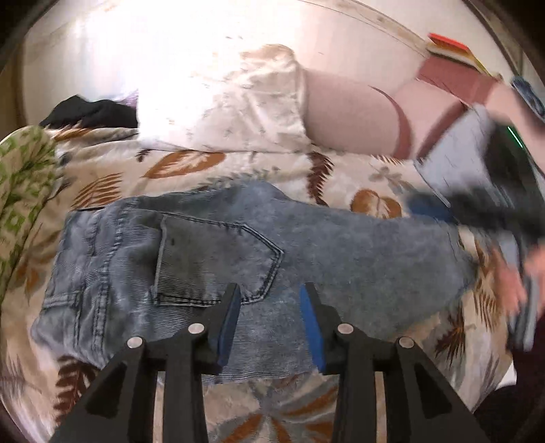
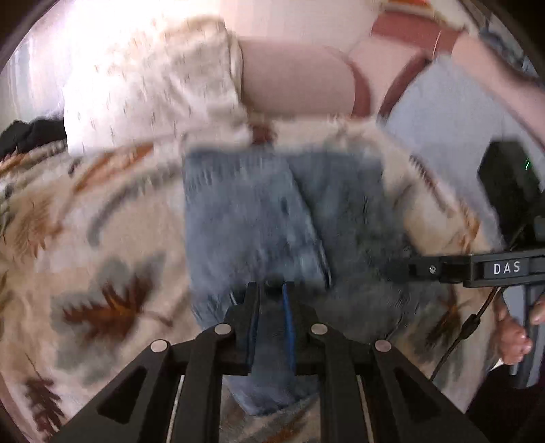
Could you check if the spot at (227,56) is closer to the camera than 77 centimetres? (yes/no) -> yes
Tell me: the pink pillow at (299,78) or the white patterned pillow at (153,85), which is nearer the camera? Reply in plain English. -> The white patterned pillow is closer to the camera.
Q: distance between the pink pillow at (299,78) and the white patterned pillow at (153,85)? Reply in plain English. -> Around 34.7 centimetres, point to point.
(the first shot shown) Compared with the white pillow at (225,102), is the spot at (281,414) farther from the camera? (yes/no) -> no
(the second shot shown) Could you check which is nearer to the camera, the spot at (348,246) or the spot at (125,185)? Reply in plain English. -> The closer one is the spot at (348,246).
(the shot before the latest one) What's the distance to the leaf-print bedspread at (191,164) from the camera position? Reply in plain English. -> 35.8 centimetres from the camera.
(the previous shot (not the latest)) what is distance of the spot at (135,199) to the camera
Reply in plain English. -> Looks like 20.3 centimetres.
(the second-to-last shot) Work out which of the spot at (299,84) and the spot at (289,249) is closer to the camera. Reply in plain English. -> The spot at (289,249).
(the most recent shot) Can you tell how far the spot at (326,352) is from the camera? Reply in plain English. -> 5.9 centimetres, roughly.
